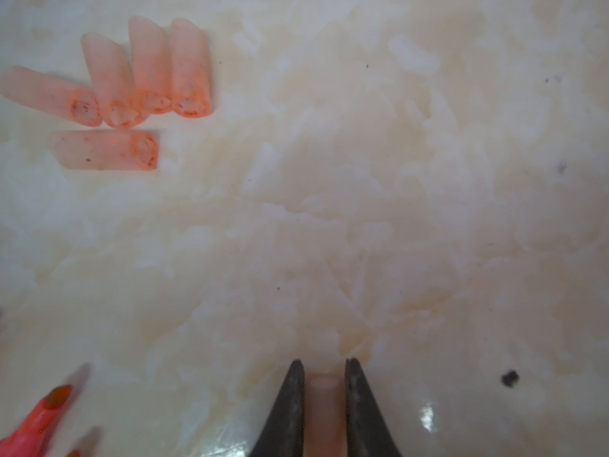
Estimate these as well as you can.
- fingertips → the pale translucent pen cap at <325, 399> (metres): 0.010
